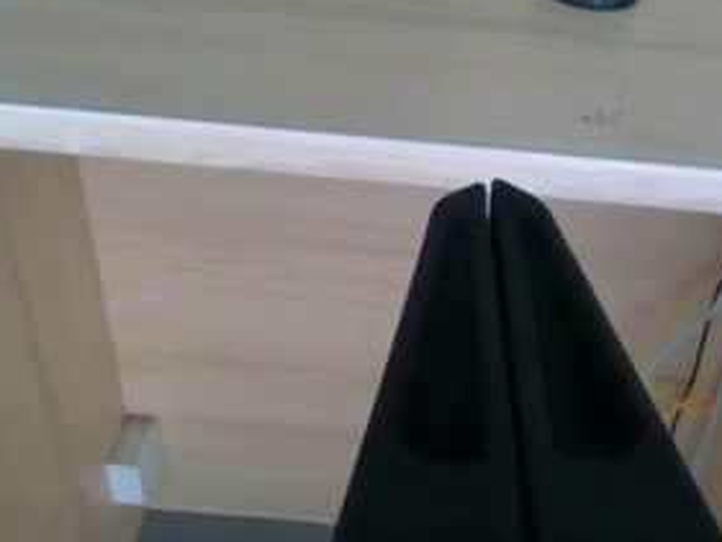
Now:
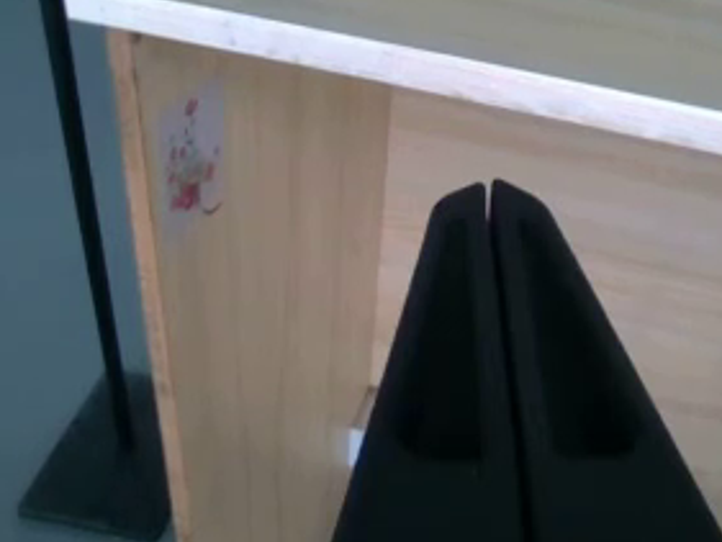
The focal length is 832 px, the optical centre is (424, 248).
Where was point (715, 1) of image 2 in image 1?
out of view
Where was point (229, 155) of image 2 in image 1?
out of view
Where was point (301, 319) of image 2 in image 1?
out of view
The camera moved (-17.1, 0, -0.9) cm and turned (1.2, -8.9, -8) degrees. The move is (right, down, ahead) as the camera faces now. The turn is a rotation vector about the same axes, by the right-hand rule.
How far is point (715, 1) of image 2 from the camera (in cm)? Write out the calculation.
Same point in image 1: out of view, so can't triangulate
Estimated depth ≈ 43.1 cm
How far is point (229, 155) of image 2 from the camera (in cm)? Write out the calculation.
Same point in image 1: out of view, so can't triangulate
Estimated depth ≈ 51.9 cm
